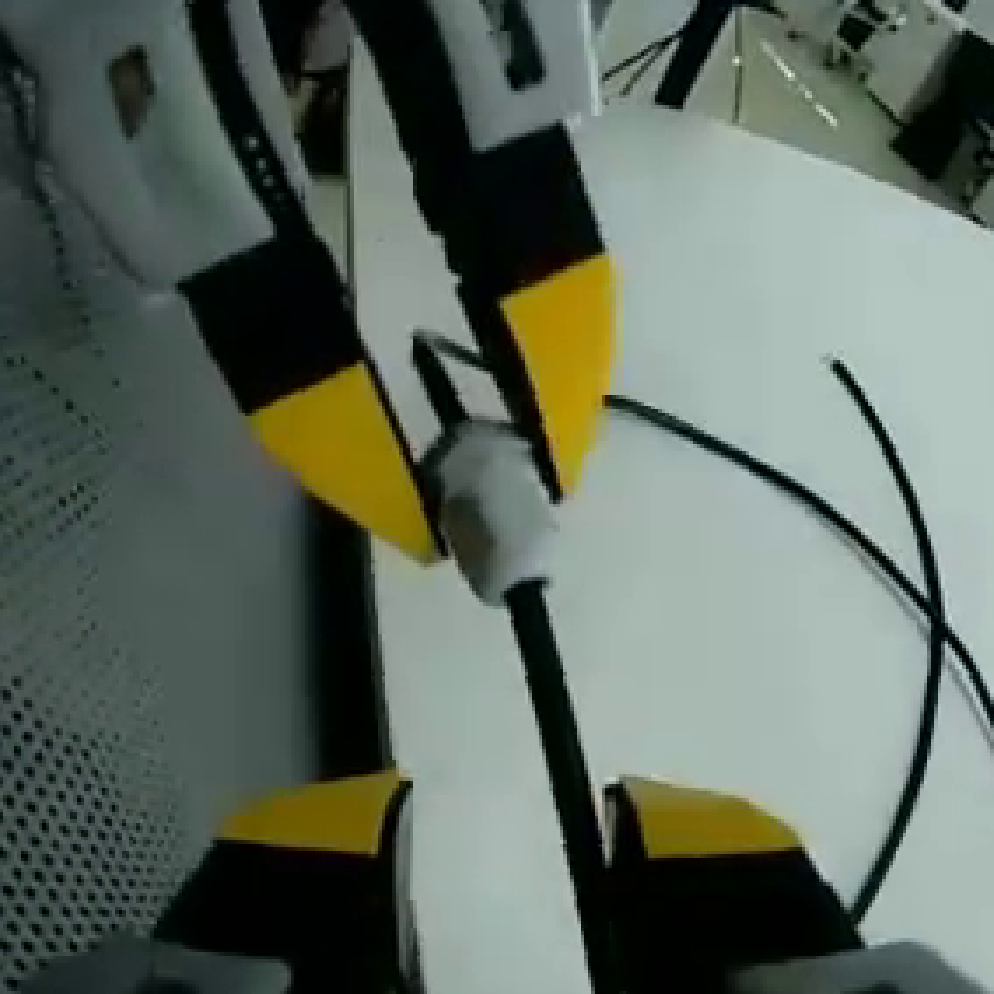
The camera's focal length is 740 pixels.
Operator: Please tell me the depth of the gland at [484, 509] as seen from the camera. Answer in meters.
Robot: Approximately 0.123 m.
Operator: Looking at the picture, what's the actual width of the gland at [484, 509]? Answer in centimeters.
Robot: My estimate is 1.9 cm.
